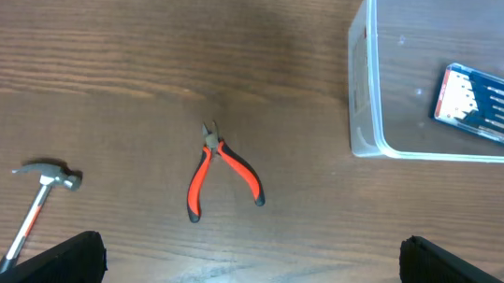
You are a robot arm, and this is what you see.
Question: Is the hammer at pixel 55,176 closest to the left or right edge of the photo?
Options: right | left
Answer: left

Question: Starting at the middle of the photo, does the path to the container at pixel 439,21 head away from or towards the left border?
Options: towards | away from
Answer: away from

